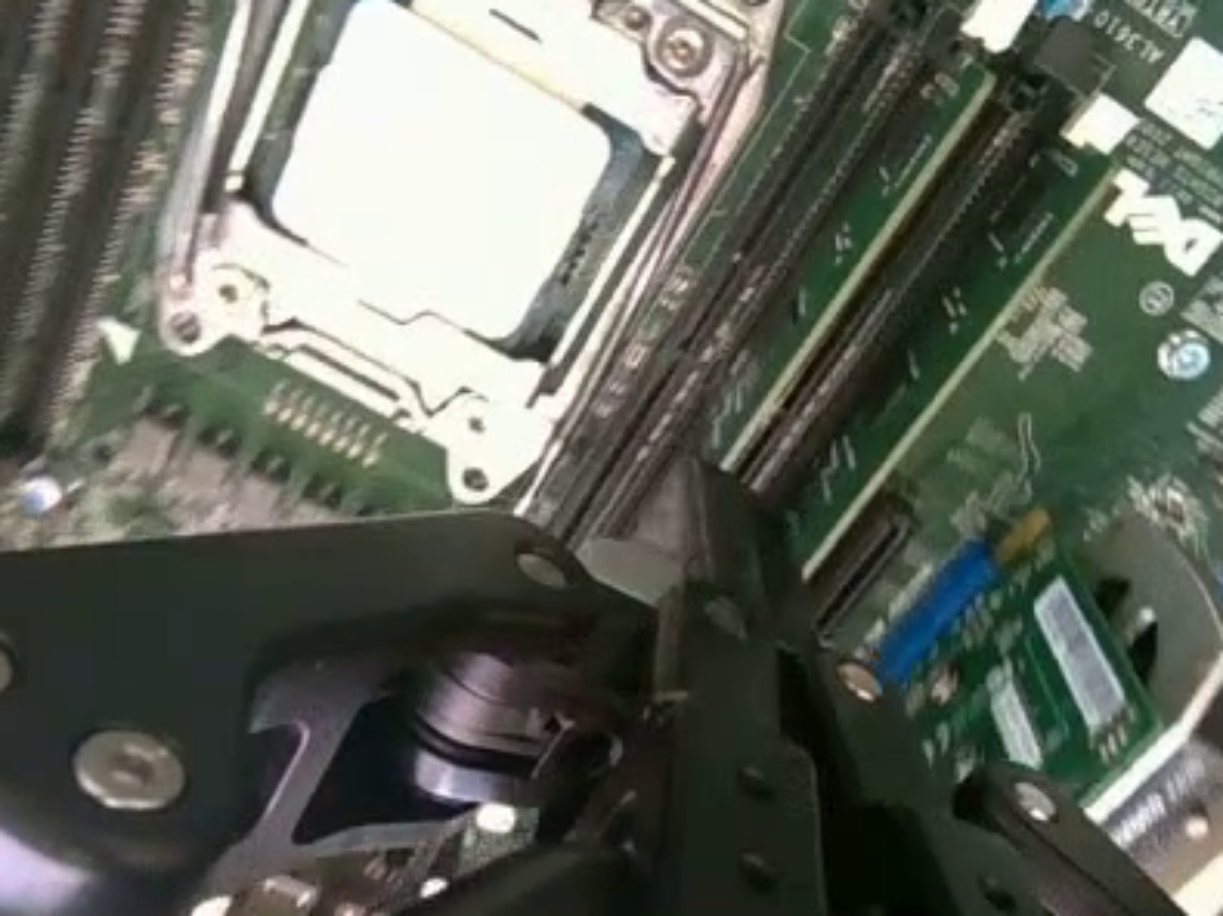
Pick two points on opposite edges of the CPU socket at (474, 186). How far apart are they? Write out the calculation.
Real size ≈ 7.8 cm
Edge pixels: (201, 110), (678, 243)
Apparent size = √((678 - 201)² + (243 - 110)²) = 495 px
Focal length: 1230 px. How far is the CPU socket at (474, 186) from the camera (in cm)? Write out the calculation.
Distance = focal length × real size / apparent size = 1230 × 7.8 / 495 = 19.4 cm
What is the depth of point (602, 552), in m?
0.141
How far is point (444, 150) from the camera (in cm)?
18.8
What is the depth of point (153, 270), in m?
0.207
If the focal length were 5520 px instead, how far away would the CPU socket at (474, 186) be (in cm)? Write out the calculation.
Distance = focal length × real size / apparent size = 5520 × 7.8 / 495 = 87.0 cm
